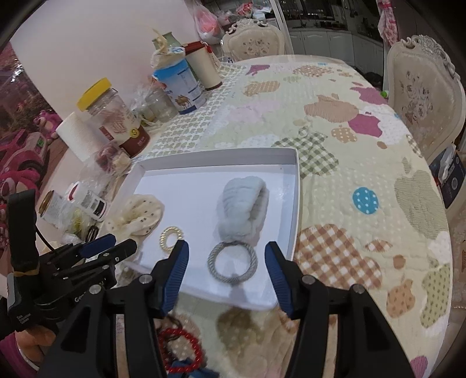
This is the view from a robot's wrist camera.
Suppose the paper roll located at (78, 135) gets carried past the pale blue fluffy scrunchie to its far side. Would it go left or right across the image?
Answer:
right
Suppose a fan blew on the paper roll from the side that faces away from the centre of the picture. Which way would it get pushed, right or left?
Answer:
right
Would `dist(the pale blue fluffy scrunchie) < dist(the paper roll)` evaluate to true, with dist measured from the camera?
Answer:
yes
